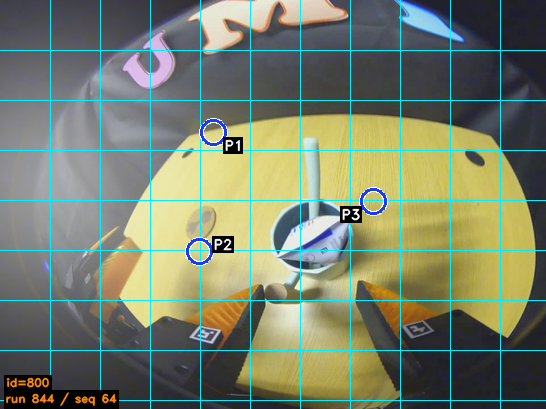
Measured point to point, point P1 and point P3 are 0.624m apart.
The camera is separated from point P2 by 0.306m.
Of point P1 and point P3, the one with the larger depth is point P1.
